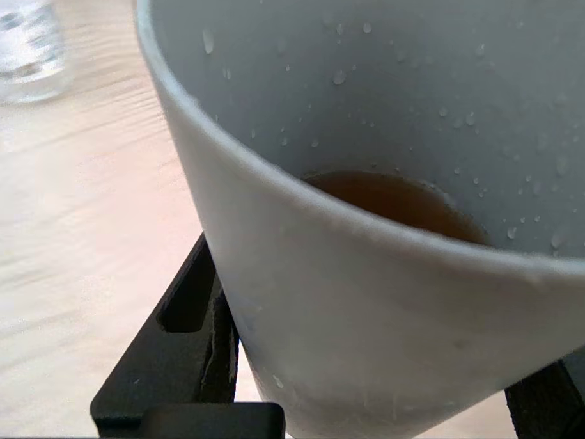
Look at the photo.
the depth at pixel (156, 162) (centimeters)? 35.8
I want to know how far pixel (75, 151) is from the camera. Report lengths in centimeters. 35.9
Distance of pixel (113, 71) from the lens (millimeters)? 457
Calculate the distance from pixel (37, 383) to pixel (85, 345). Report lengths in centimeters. 2.7
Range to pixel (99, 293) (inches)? 10.5
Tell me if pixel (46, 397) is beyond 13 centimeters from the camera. yes
